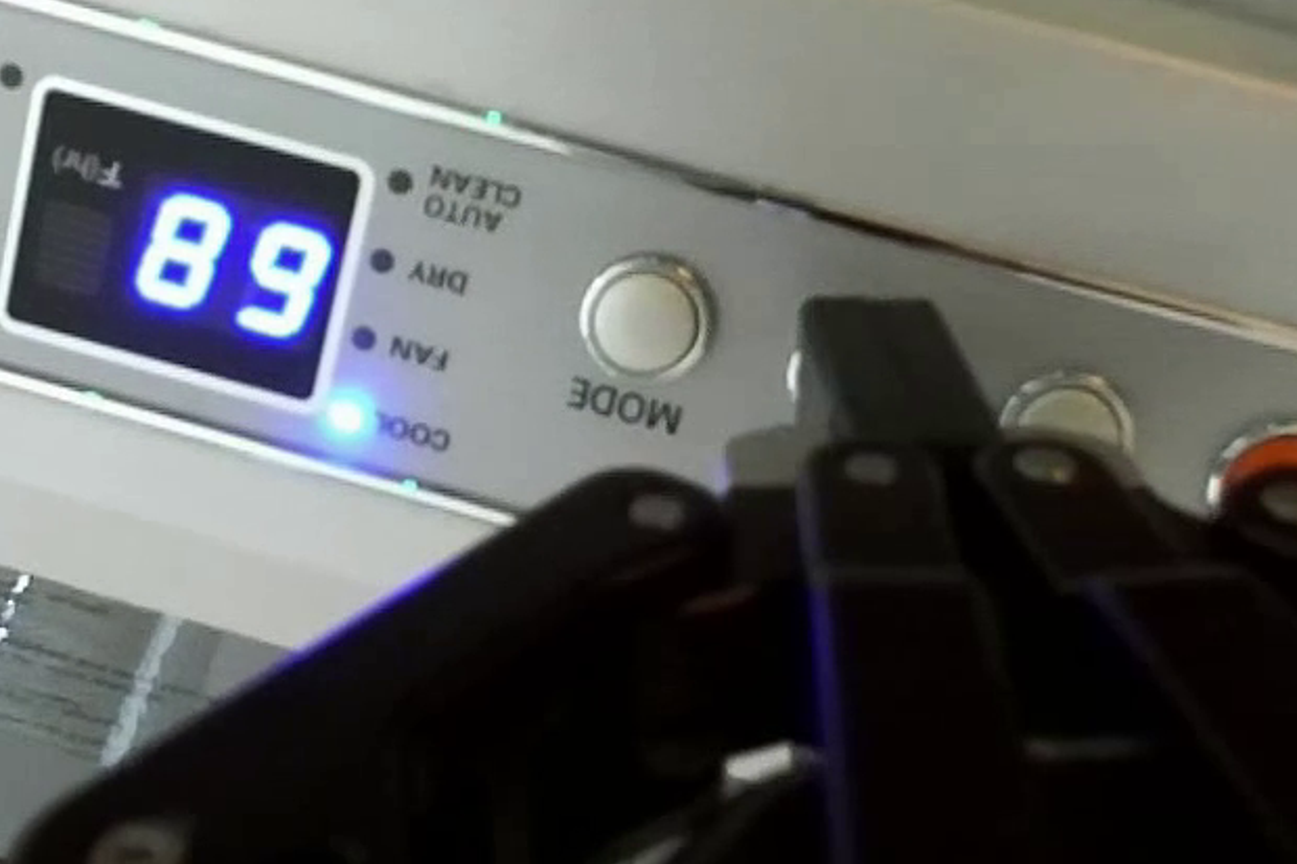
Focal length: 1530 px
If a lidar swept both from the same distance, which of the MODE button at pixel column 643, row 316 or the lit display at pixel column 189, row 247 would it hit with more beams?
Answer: the lit display
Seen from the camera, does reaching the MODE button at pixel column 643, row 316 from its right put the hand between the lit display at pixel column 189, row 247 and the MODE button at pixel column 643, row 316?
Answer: no
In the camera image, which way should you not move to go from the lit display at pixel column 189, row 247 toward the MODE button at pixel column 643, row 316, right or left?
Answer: left
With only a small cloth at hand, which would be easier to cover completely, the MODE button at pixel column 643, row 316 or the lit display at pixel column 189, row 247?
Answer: the MODE button
